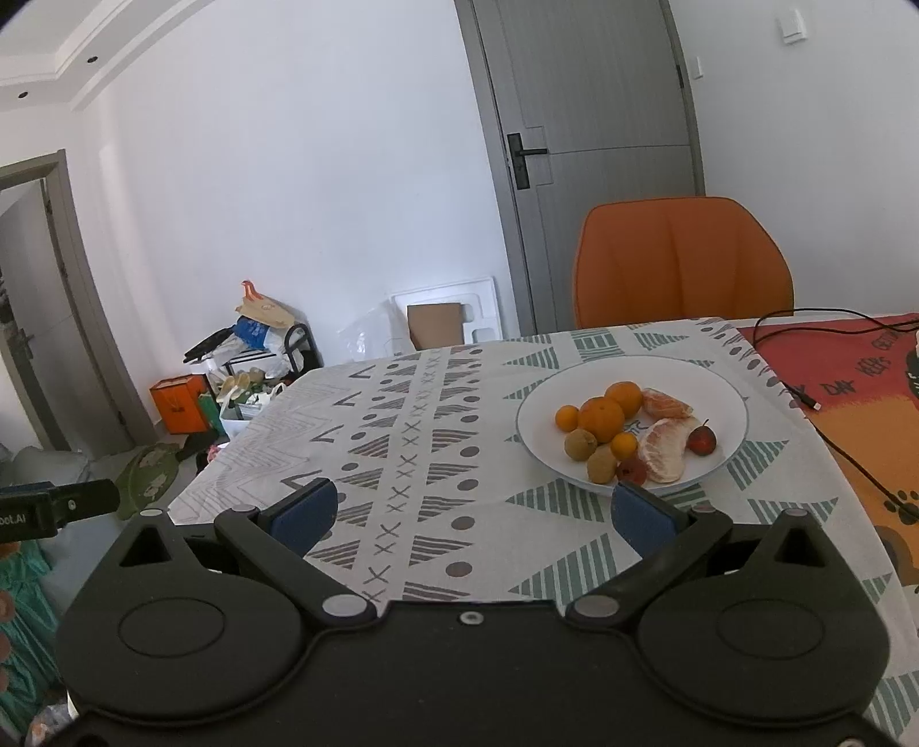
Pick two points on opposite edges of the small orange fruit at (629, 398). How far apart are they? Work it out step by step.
True span ~ 3.4 cm
Edge pixels: (614, 383), (639, 409)
Span in the image = sqrt((639 - 614)**2 + (409 - 383)**2) = 36 px
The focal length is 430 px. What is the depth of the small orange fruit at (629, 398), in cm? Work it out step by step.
Depth = focal length * true span / span in the image = 430 * 3.4 / 36 = 40.6 cm
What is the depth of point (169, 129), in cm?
159.0
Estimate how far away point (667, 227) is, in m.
0.796
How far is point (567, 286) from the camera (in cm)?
178.9
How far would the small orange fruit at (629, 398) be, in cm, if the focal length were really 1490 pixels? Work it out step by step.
Depth = focal length * true span / span in the image = 1490 * 3.4 / 36 = 140.7 cm
